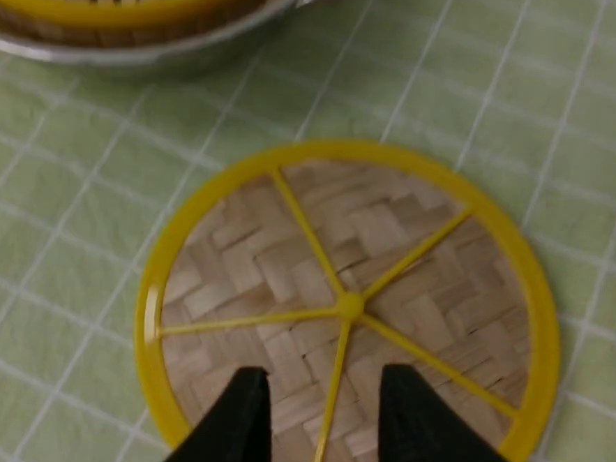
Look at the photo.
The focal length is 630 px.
Q: Figure out whether the surface at (591, 140) or the surface at (119, 17) is nearer the camera.
A: surface at (119, 17)
Q: In this picture, how far from the camera is the surface at (590, 103)? Measure in millimetres. Just the number.
A: 369
Q: Find the distance between the surface at (139, 169) and the camera. Measure in millimetres. Just the number.
A: 358
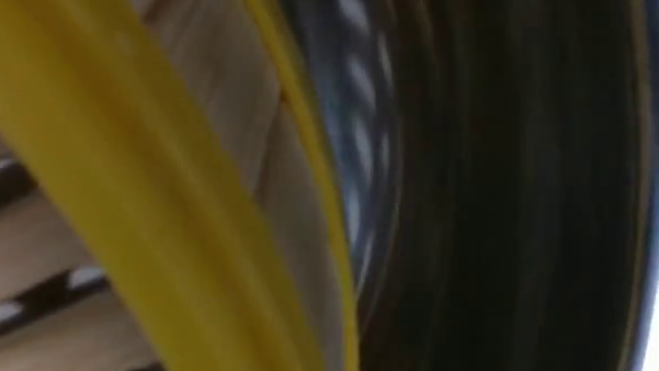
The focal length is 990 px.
Q: Figure out whether the surface at (205, 306) or the surface at (495, 1) is nearer the camera.
A: surface at (205, 306)
Q: In this picture, how far from the camera is the surface at (45, 363)? Measure in millimetres. Just the number.
A: 91
Q: Find the distance between the surface at (87, 167) and the camera. Measure in millimetres. Just the number.
A: 63
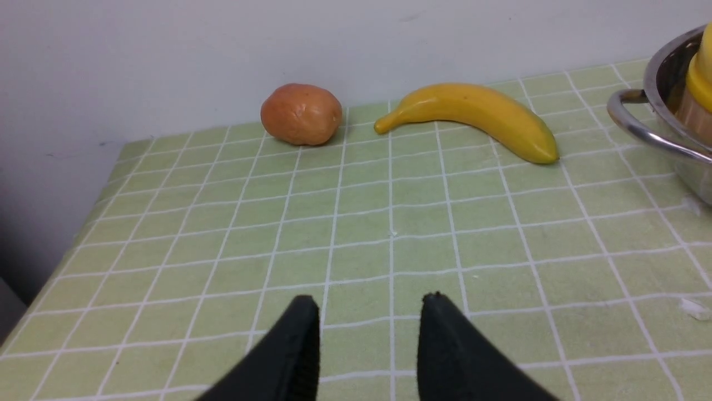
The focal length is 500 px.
Q: Figure out whether the surface at (494, 174) or the surface at (159, 114) is nearer the camera.
A: surface at (494, 174)
Q: In this picture, how far from the camera is the surface at (597, 67)? Measure in millimetres. Just the number.
A: 487
Q: Find the distance between the surface at (85, 244) and the camera. Measure in millimetres. Just the number.
A: 407
